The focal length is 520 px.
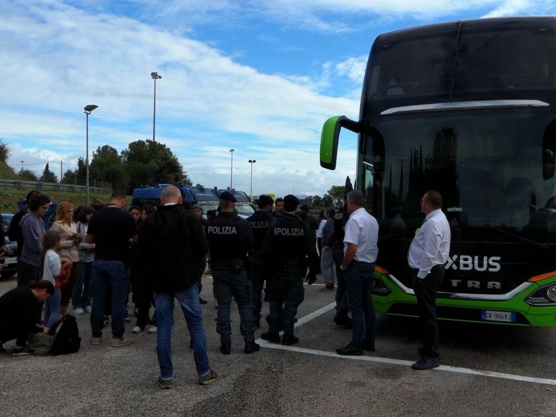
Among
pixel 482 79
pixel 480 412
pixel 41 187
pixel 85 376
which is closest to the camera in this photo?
pixel 480 412

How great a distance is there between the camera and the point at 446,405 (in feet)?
14.2

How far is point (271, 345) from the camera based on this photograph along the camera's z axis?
615 cm

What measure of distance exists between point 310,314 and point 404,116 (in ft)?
11.6

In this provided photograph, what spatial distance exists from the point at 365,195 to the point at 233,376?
2.65 meters

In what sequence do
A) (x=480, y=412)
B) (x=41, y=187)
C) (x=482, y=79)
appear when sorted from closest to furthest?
(x=480, y=412) < (x=482, y=79) < (x=41, y=187)

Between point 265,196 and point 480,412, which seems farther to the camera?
point 265,196

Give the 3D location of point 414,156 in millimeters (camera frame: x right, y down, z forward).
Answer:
(1572, -597, 6023)

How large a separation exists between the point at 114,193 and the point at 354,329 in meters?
3.32

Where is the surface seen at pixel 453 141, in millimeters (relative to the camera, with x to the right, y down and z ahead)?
(1961, -752, 5865)

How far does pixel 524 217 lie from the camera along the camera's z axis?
216 inches

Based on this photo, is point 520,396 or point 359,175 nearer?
point 520,396

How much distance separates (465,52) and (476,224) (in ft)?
6.83

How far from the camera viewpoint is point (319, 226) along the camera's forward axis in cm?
1251

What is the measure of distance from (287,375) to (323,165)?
7.66ft

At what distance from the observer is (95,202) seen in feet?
27.2

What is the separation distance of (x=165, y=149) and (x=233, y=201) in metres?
67.5

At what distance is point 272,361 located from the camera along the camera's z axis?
5.53 m

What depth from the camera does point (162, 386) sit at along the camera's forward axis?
469cm

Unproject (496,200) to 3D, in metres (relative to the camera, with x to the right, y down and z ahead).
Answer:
(2.33, -0.08, 5.60)

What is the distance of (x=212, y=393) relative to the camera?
4554 millimetres

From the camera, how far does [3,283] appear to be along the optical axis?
1139cm

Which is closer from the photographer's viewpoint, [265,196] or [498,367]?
[498,367]
